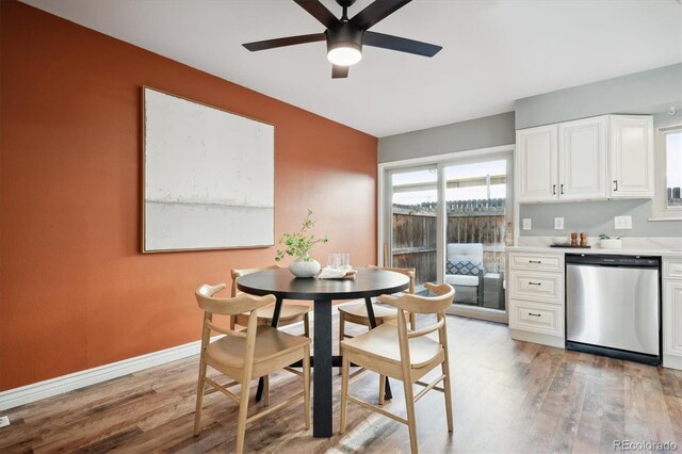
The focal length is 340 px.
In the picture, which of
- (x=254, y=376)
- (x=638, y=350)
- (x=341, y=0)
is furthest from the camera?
(x=638, y=350)

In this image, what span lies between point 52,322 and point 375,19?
9.36 feet

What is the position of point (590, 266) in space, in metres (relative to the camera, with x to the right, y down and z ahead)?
(2.30, 0.37, 3.11)

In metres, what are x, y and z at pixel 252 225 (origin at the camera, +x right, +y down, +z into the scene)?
(-0.92, -0.02, 3.49)

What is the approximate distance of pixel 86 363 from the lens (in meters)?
2.47

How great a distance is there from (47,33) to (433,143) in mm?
4149

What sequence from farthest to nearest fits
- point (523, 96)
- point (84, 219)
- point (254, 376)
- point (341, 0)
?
point (523, 96)
point (84, 219)
point (341, 0)
point (254, 376)

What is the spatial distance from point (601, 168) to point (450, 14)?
2205 mm

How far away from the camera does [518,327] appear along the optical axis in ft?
11.5

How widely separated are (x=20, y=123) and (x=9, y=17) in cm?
67

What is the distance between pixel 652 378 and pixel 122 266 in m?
4.18

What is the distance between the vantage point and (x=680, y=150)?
128 inches

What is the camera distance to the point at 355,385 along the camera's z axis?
8.16 ft

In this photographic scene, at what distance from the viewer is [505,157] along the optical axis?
4250 mm

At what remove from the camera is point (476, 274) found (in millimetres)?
4504

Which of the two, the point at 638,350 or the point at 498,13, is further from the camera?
the point at 638,350

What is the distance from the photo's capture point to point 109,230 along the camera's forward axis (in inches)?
101

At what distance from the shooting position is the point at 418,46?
2004 millimetres

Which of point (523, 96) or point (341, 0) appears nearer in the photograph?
point (341, 0)

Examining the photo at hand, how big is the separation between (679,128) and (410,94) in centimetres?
258

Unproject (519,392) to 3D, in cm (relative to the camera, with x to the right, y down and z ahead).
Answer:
(124, 115, 235)

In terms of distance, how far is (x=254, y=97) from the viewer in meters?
3.58

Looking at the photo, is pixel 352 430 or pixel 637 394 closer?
pixel 352 430
